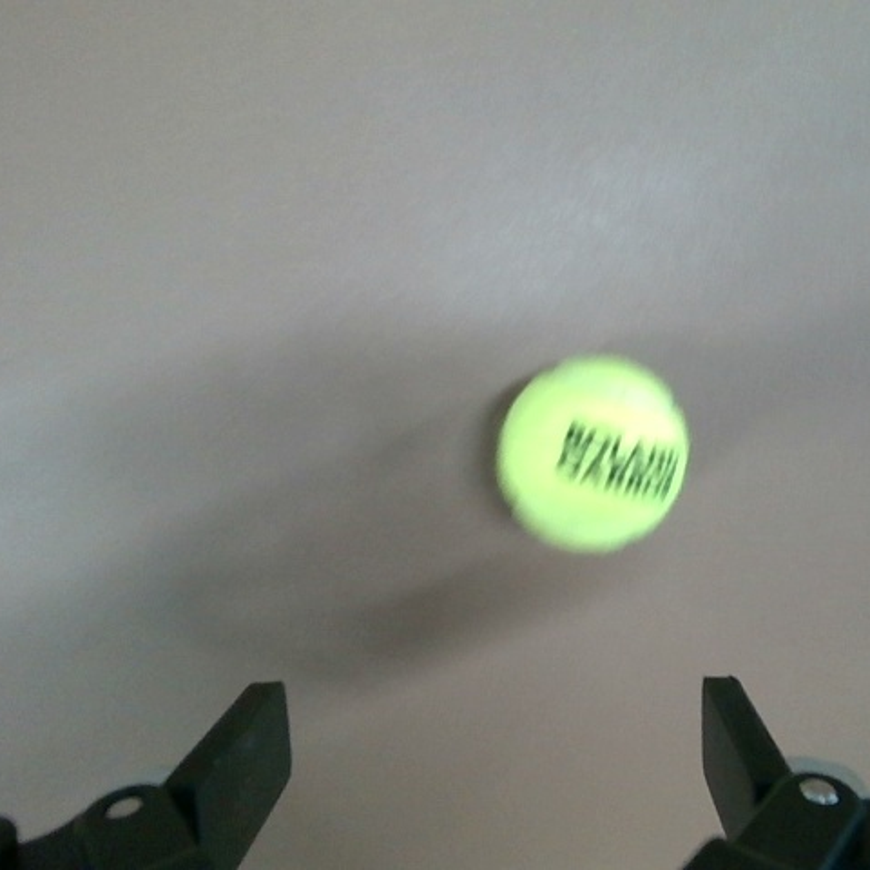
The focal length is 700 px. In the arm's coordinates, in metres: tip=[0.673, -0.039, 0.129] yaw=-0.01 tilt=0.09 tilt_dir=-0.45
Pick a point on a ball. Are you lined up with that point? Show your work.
Ball: pixel (593, 439)
Where the gripper would land: (486, 534)
Offset right in the picture ≈ 0.037 m
Offset up in the picture ≈ 0.046 m
Picture right, in the arm's axes = (cos(yaw), sin(yaw)) = (cos(-0.01), sin(-0.01)) = (1.000, -0.010)
Picture up, in the arm's axes = (-sin(yaw), cos(yaw)) = (0.010, 1.000)
Move = offset right × picture right + offset up × picture up = 0.037 × (1.000, -0.010) + 0.046 × (0.010, 1.000) = (0.037, 0.046) m
New position = tip + move = (0.673, -0.039) + (0.037, 0.046) = (0.710, 0.007) m
Distance to move = √(0.037² + 0.046²) = 0.059 m
Lined up (within 0.02 m)? 0.059 ≥ 0.02, so no
